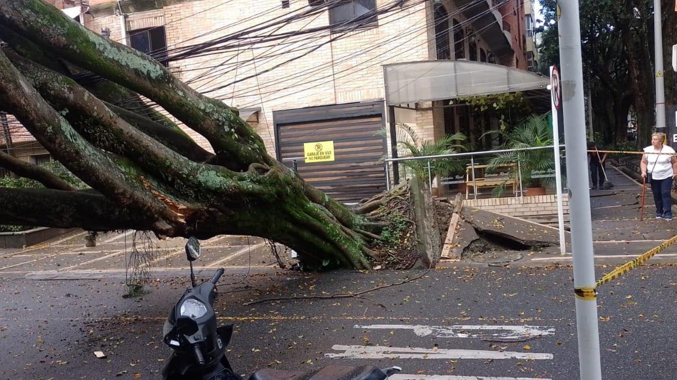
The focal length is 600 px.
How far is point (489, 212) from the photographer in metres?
11.1

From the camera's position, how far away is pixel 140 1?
60.6 ft

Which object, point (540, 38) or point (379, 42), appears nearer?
point (379, 42)

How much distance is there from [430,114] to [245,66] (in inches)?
222

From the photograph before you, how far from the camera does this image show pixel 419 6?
1672cm

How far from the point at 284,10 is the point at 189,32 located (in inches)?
121

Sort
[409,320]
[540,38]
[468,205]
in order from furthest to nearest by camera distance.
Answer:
[540,38] > [468,205] > [409,320]

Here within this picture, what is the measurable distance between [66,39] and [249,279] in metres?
4.66

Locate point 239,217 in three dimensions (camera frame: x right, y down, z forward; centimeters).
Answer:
(-123, 34, 740)

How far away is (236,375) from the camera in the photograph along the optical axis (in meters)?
3.31

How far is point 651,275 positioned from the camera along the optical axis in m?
7.39

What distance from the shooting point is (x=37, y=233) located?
15.9 meters

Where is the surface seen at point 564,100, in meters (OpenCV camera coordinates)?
(1.10, -0.44, 2.89)

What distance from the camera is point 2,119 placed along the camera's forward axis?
10508mm

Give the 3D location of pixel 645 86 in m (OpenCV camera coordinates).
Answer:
(14.27, -4.80, 27.72)

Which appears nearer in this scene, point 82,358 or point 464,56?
point 82,358

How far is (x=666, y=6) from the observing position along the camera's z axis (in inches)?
709

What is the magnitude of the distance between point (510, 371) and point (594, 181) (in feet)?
52.3

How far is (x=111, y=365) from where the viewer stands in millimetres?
5723

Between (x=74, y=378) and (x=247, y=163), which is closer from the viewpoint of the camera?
(x=74, y=378)

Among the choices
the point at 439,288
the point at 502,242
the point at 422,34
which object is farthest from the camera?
the point at 422,34

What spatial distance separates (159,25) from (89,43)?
12721 millimetres

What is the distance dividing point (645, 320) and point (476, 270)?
3041mm
